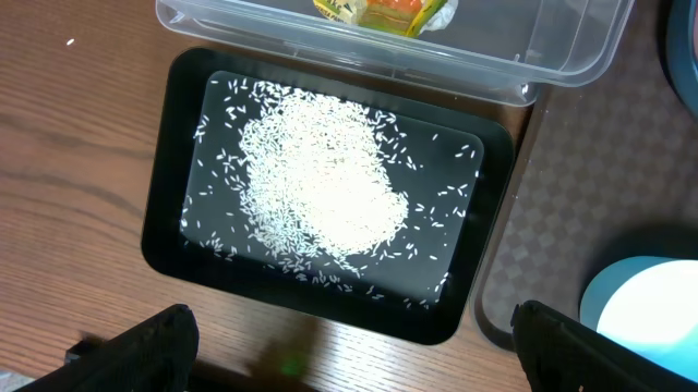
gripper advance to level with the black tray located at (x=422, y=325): 6.4 inches
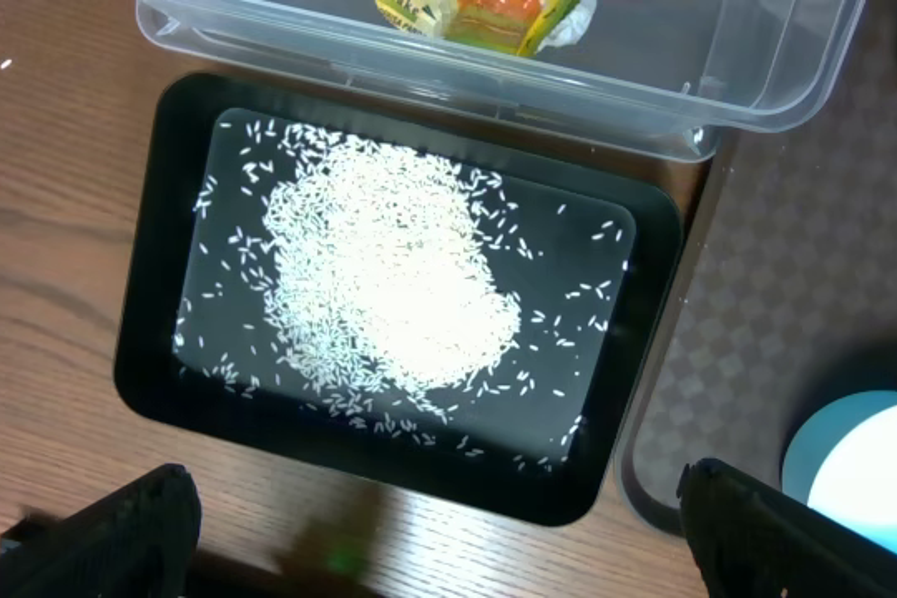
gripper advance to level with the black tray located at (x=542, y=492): 6.4 inches
